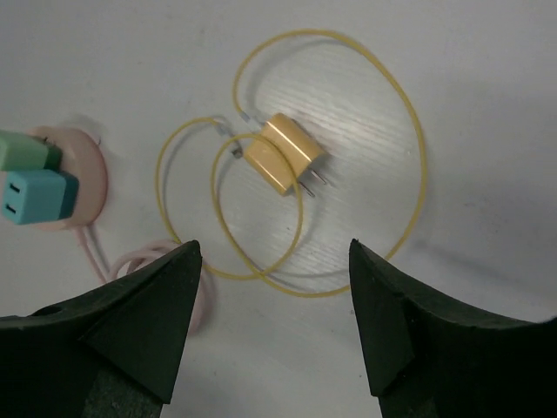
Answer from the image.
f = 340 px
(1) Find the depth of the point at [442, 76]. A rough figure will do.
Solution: about 22 centimetres
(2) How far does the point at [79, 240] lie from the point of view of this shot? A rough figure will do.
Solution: about 34 centimetres
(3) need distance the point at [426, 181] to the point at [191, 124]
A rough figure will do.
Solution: about 19 centimetres
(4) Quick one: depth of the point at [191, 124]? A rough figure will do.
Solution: about 29 centimetres
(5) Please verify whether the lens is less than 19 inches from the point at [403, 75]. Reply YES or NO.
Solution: YES
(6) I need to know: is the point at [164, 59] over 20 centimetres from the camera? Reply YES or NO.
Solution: YES
